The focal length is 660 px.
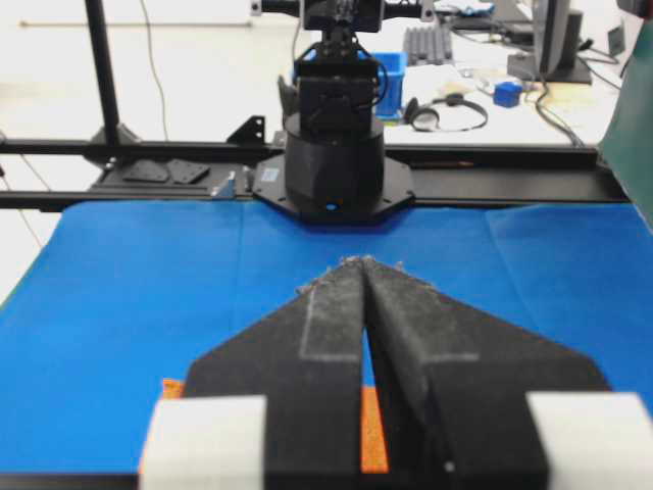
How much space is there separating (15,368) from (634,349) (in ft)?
1.749

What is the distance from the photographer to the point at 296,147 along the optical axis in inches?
28.74

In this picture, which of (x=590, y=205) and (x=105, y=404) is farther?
(x=590, y=205)

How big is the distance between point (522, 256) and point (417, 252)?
4.53 inches

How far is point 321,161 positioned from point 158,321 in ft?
0.818

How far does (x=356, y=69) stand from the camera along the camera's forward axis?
664 millimetres

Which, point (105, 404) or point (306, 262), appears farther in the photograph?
point (306, 262)

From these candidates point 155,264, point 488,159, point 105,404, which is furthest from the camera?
point 488,159

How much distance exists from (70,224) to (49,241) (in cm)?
3.6

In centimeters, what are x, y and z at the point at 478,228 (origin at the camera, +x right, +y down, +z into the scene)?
(18.1, -3.1, 77.0)

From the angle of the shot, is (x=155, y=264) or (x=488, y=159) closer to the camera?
(x=155, y=264)

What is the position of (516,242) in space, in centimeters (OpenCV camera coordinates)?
(21.9, -1.4, 74.7)

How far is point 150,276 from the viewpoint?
66.1cm

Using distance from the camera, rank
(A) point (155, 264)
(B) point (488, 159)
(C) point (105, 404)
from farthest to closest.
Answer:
1. (B) point (488, 159)
2. (A) point (155, 264)
3. (C) point (105, 404)

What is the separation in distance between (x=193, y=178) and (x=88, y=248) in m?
0.194

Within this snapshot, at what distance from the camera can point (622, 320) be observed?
63.6 cm

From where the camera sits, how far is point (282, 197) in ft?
2.532

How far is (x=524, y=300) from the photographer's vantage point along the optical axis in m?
0.651

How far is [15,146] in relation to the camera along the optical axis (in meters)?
0.907

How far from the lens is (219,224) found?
2.476 feet

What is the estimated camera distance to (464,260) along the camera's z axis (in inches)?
27.85

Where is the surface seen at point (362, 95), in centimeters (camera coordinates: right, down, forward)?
(4.1, -16.2, 67.4)

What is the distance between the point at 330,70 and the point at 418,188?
0.760 ft
